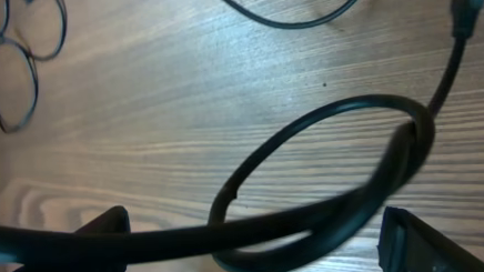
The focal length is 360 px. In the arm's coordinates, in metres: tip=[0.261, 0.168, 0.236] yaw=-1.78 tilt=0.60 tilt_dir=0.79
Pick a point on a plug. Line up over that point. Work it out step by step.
Plug: at (461, 4)
Where the gripper would land: (409, 105)
Offset right in the image ≈ 0.035 m
Offset up in the image ≈ 0.081 m
Image right, in the arm's axes = (cos(yaw), sin(yaw)) = (cos(-1.78), sin(-1.78)) = (-0.208, -0.978)
Image up, in the arm's axes = (-sin(yaw), cos(yaw)) = (0.978, -0.208)
Move = offset right * image right + offset up * image up = 0.035 * (-0.208, -0.978) + 0.081 * (0.978, -0.208) = (0.072, -0.051) m
Target = tip + move = (0.261, 0.168) + (0.072, -0.051) = (0.333, 0.117) m
Distance to move = sqrt(0.072^2 + (-0.051)^2) = 0.088 m
Lined up before moving (within 0.02 m)? 0.088 >= 0.02, so no
